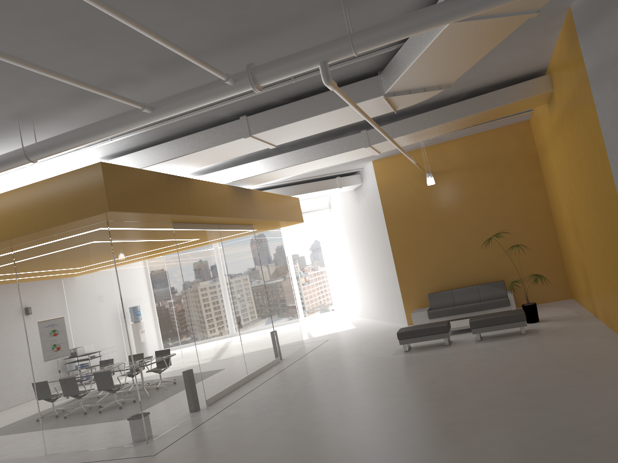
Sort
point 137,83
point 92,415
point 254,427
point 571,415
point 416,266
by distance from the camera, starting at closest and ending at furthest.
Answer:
point 571,415, point 137,83, point 254,427, point 92,415, point 416,266

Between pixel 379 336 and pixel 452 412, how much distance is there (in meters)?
7.02

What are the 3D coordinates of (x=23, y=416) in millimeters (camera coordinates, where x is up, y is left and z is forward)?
(-2906, 4465, 8380)

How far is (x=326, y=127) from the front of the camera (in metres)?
8.43

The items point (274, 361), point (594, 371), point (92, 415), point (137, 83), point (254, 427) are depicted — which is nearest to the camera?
point (137, 83)

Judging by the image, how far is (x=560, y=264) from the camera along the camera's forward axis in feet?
42.6

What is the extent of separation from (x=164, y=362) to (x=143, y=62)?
4754 millimetres

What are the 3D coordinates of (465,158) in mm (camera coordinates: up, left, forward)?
(1861, -3991, 13692)

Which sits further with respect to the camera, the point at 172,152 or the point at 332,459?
the point at 172,152

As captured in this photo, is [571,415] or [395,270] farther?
[395,270]

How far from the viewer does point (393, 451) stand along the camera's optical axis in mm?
5409

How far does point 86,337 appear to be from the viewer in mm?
8002

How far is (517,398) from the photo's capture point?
6.25 m

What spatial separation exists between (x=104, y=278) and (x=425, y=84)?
5357mm

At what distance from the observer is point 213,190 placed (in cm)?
1018

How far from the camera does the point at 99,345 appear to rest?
26.0 feet

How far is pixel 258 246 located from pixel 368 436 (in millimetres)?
7288

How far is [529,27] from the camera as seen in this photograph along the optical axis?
7050 mm

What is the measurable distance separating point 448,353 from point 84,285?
622 centimetres

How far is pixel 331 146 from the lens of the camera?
10.3 metres

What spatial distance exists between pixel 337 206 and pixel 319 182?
3554 mm

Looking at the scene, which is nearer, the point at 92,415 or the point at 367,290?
the point at 92,415

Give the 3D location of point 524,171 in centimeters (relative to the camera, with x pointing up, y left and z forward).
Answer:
(149, -532, 1324)
